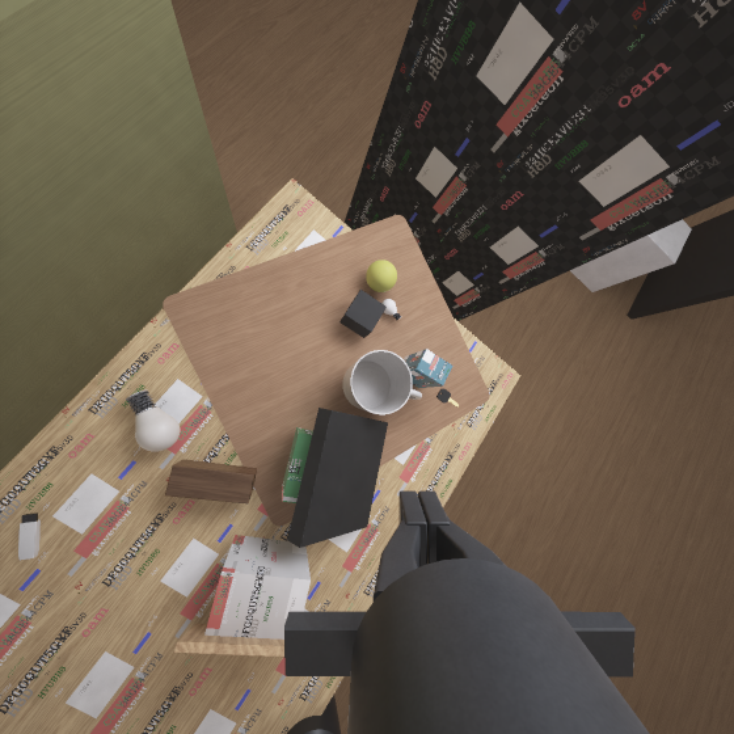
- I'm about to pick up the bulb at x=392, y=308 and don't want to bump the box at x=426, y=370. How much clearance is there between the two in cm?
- roughly 6.0 cm
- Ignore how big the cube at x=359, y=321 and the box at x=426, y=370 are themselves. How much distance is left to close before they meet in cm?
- roughly 7.5 cm
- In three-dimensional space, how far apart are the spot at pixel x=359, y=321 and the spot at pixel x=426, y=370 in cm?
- roughly 12.0 cm
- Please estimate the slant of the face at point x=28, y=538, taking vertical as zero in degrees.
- roughly 88°
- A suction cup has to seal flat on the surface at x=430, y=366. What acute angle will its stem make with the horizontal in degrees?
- roughly 90°
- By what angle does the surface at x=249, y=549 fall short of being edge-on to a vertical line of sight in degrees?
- roughly 0°
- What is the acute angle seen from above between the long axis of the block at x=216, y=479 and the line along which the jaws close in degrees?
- roughly 10°
